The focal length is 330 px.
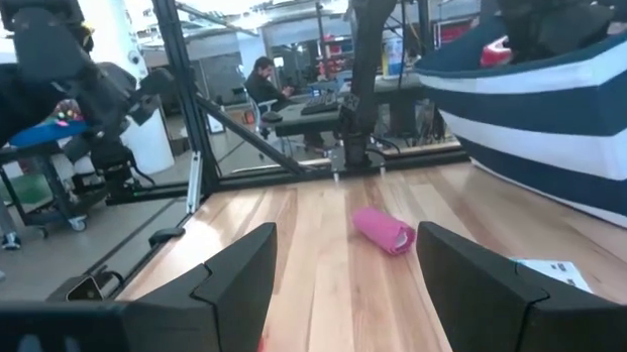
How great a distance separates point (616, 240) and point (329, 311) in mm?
366

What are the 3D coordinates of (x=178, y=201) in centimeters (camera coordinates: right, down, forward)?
(-32.2, 6.0, 78.3)

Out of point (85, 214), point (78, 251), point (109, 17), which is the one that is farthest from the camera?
point (109, 17)

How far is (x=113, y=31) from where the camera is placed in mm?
3519

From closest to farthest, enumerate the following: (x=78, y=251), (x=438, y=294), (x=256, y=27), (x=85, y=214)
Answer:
(x=438, y=294) → (x=78, y=251) → (x=85, y=214) → (x=256, y=27)

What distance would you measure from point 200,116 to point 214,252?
1.216ft

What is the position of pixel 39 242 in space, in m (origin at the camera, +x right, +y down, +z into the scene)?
(-2.227, 0.543, 2.661)

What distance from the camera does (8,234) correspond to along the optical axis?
2.655 metres

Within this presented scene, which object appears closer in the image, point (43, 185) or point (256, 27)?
point (43, 185)

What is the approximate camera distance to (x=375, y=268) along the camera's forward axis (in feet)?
1.391

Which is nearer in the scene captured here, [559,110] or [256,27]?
[559,110]

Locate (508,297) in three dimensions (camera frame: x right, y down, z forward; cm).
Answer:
(3.8, 2.3, 6.2)

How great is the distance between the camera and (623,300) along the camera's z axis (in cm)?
31.5

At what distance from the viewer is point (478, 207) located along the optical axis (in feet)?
1.754

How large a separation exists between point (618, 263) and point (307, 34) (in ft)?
14.338

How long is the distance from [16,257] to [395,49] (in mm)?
3025

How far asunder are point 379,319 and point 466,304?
293 mm

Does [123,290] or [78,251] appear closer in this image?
[123,290]

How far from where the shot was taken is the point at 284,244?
519 millimetres

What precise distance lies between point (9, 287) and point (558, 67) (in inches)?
113.52

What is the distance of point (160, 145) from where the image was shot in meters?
3.793

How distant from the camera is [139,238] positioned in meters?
2.464

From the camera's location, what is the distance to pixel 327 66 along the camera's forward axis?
14.231 feet
